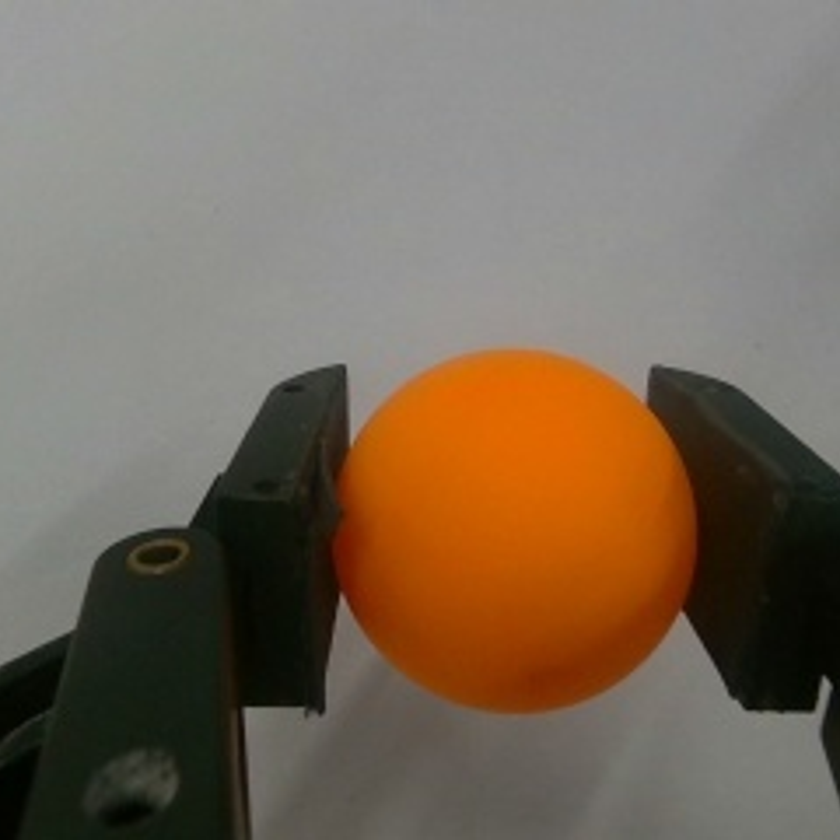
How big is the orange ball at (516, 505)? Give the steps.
Physical size ≈ 4.1 cm
Opposite edges: (516, 351), (516, 708)
Size in pixels = 708 - 351 = 357 px
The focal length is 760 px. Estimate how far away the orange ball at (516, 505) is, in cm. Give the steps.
Depth = focal length * physical size / size in pixels = 760 * 4.1 / 357 = 8.7 cm
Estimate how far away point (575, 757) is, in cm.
12.3
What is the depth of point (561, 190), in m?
0.190
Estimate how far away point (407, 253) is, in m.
0.174
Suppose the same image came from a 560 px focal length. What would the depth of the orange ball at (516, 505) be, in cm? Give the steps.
Depth = focal length * physical size / size in pixels = 560 * 4.1 / 357 = 6.4 cm
